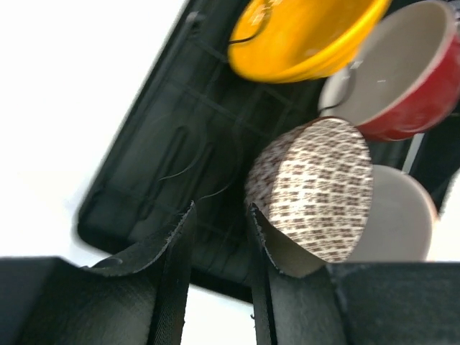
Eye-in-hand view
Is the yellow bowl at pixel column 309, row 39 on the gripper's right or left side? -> Should be right.
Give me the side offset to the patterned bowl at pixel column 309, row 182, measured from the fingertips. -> 74 millimeters to the right, more or less.
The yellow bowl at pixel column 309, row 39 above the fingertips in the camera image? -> Yes.
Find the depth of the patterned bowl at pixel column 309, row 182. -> It's 243 millimeters away.
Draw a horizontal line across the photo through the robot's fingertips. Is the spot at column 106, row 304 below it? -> Yes.
